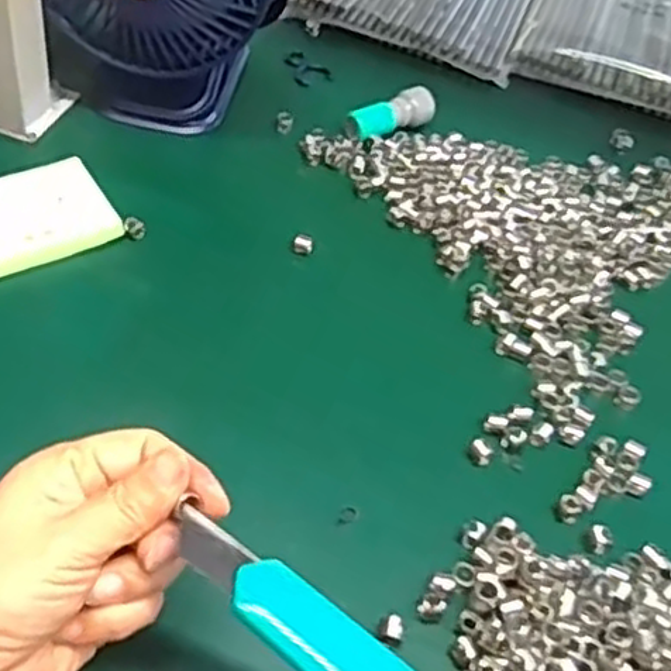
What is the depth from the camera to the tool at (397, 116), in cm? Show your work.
Edges: (349, 131), (435, 99)
Physical size across the line of sight ≈ 6.1 cm
Size in the image = sqrt((435 - 349)^2 + (131 - 99)^2) = 92 px
Focal length ≈ 910 px
Depth = focal length * physical size / size in the image = 910 * 6.1 / 92 = 60.3 cm
